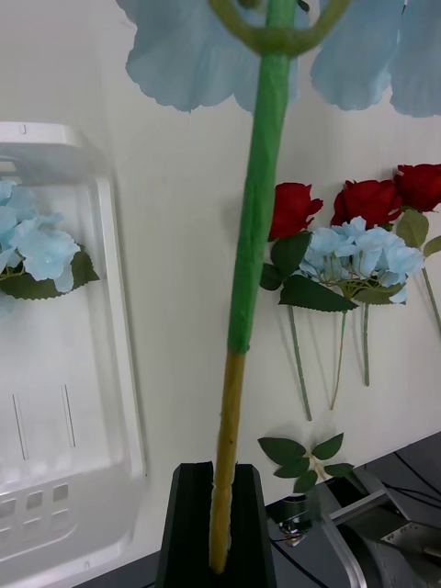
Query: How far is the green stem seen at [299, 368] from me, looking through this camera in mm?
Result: Roughly 513 mm.
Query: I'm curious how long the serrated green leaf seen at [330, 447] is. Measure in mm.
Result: Roughly 44 mm.
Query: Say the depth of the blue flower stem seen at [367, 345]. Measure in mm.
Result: Roughly 559 mm.
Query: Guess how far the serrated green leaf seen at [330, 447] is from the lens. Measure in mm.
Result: Roughly 519 mm.
